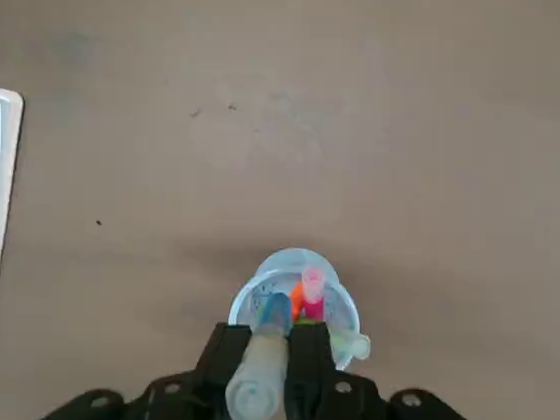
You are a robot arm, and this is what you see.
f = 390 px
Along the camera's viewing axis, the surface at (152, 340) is 36.7 cm out.
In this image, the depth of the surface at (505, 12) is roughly 33.0 cm.
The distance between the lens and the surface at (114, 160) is 35.7 cm.
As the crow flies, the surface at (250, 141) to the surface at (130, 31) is 14.2 cm.
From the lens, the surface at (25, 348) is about 37.4 cm away.
